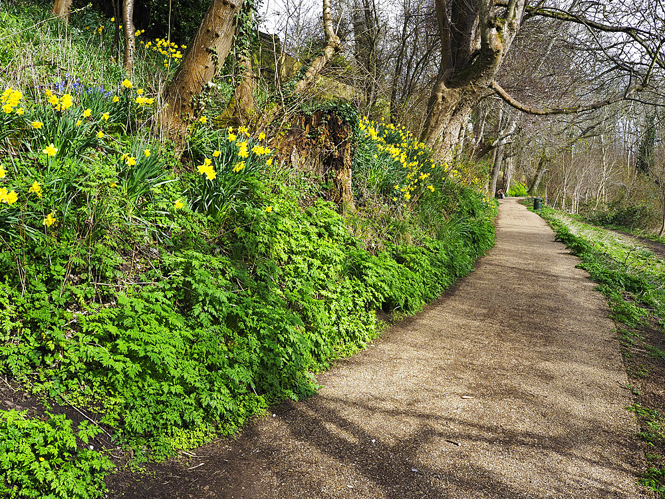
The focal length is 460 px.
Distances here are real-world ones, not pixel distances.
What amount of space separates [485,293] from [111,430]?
221 inches

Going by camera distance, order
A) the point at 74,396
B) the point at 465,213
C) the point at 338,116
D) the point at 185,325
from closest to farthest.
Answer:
the point at 74,396 < the point at 185,325 < the point at 338,116 < the point at 465,213

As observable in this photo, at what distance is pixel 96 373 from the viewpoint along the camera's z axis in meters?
2.57

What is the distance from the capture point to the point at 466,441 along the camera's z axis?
122 inches

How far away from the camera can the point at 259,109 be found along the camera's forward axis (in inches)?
207

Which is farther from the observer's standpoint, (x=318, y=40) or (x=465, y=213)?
(x=465, y=213)

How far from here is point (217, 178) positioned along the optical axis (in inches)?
161

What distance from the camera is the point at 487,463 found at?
2865 millimetres

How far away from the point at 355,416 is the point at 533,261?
7230 mm

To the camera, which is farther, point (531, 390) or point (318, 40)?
point (318, 40)

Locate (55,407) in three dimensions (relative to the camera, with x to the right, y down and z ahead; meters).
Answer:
(-1.44, 0.82, 2.38)

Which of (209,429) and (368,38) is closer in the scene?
(209,429)

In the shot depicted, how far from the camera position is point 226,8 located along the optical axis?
5.08 meters

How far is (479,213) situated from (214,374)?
10.4 metres

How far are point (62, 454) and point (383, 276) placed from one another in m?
3.68

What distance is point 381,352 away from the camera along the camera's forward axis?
458cm

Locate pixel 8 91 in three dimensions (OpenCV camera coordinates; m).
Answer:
(-2.04, -0.99, 2.88)

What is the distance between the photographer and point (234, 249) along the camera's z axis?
153 inches

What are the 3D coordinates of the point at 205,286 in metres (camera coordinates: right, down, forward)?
(-0.89, 0.26, 3.22)

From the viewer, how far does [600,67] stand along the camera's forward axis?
9930 millimetres

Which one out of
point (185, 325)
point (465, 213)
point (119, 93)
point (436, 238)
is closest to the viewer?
point (185, 325)

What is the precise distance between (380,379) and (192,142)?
293 cm

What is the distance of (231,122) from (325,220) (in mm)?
1546
